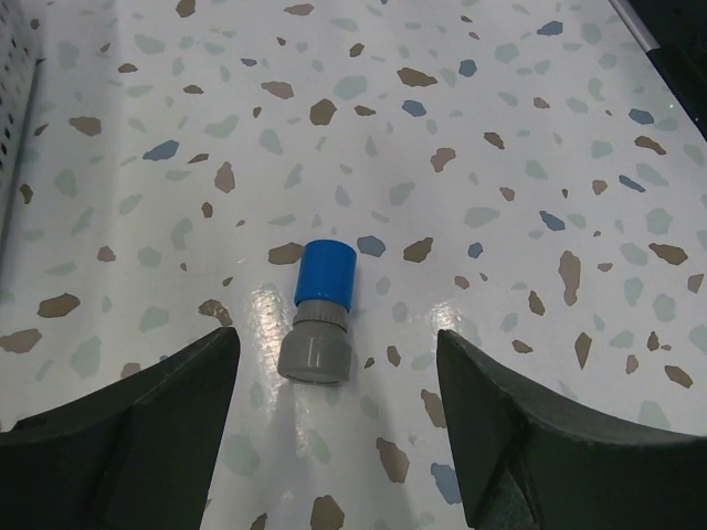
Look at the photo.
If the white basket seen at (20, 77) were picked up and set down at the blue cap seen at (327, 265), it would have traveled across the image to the right.
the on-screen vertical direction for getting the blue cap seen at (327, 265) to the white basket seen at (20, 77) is up
